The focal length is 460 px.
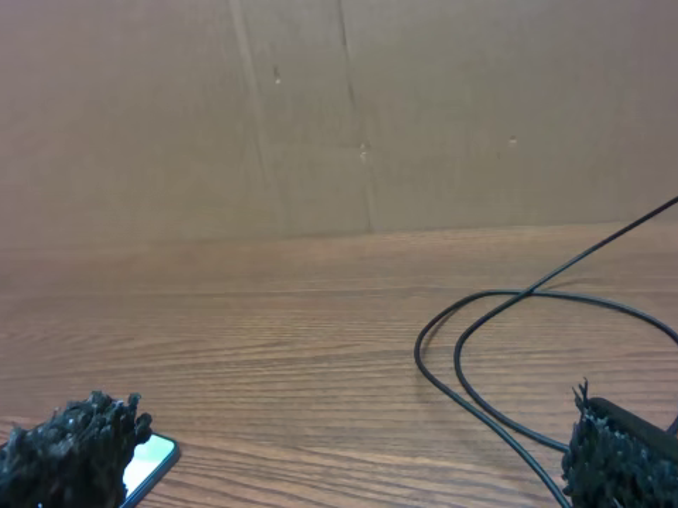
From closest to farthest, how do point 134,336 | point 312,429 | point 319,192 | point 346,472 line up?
point 346,472 → point 312,429 → point 134,336 → point 319,192

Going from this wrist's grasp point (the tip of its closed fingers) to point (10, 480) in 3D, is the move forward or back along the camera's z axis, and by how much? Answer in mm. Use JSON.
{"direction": "back", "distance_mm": 31}

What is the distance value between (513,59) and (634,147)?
174 mm

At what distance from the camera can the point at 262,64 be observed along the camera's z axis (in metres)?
0.595

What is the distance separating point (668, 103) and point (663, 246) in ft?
0.515

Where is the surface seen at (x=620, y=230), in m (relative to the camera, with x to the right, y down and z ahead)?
(0.327, -0.027, 0.516)

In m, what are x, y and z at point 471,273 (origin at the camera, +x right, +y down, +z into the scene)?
(0.148, 0.021, 0.509)

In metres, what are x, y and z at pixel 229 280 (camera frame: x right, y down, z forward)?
(-0.141, 0.034, 0.599)

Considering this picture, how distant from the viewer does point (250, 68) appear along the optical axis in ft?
1.972

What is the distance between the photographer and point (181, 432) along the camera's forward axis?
0.370m

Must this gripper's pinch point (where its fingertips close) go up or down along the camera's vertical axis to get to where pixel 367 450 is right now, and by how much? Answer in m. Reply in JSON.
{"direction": "down", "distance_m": 0.103}

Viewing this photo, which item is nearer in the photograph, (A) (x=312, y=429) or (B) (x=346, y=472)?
(B) (x=346, y=472)

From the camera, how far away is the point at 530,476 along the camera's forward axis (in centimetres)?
27.9

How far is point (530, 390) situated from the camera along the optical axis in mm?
341

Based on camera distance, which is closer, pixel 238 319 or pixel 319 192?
pixel 238 319

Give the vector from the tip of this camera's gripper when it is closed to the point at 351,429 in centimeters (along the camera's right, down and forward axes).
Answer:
(0.6, 9.6, 24.5)

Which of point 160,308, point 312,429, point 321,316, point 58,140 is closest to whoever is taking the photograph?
point 312,429

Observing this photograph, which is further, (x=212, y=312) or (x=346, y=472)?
(x=212, y=312)

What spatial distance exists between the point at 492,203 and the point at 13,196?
0.807 metres

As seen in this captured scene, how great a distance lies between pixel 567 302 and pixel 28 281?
0.753 metres

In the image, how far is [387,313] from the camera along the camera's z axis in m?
0.466

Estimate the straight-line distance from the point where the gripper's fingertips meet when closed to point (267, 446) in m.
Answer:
0.273

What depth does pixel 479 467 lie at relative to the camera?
29.1 cm

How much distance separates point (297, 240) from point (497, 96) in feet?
1.086

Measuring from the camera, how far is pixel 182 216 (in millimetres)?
736

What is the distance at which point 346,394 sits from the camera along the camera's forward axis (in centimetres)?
37.3

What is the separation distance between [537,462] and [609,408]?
0.239 m
